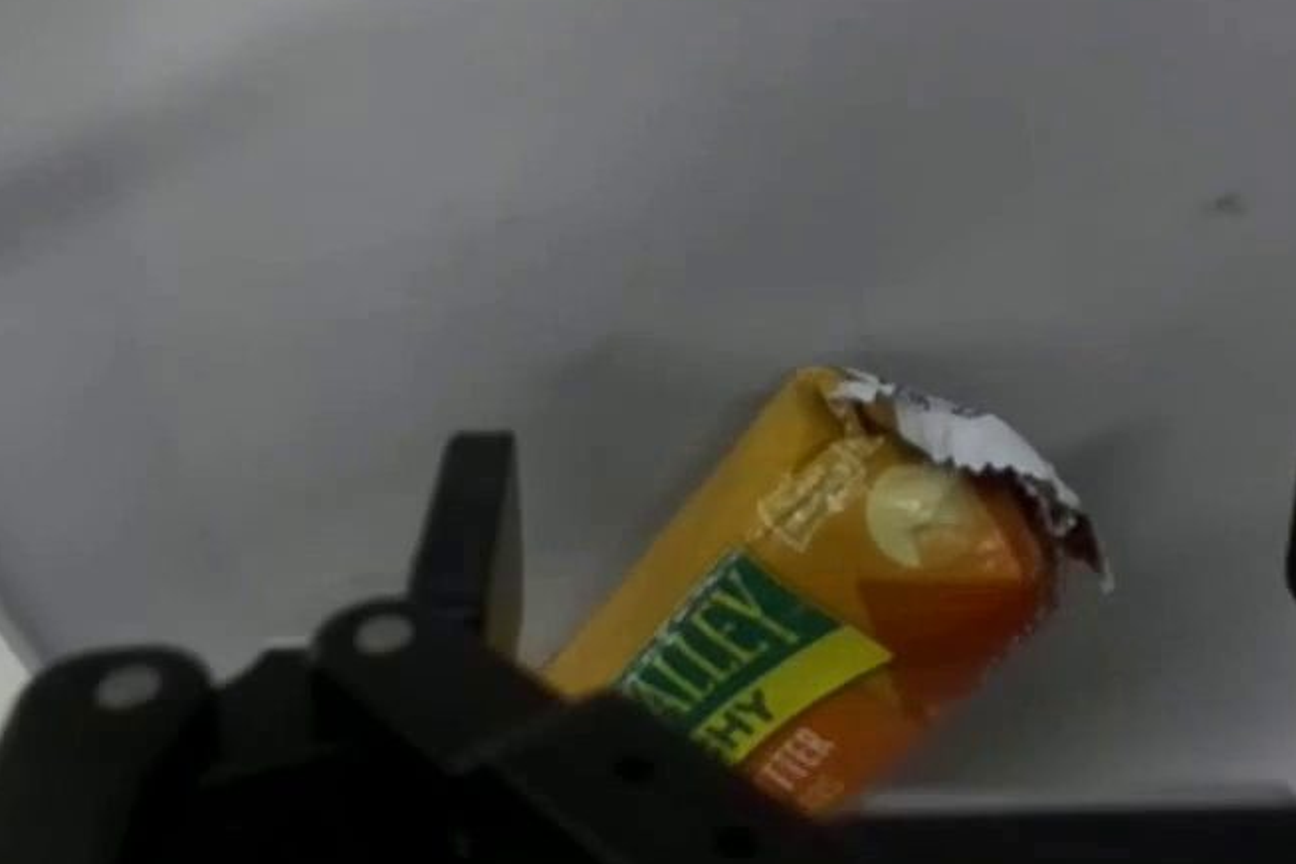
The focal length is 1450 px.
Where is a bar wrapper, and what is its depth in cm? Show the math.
Location: (882, 536)
Edge pixels: (700, 488), (954, 701)
Size in pixels = sqrt((954 - 700)^2 + (701 - 488)^2) = 331 px
Actual size ≈ 4.1 cm
Depth = focal length * actual size / size in pixels = 1450 * 4.1 / 331 = 18.0 cm
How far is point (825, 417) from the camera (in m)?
0.181
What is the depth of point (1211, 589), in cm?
20.4
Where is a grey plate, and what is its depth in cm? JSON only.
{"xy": [1164, 30], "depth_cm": 17.3}
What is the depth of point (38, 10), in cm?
17.7
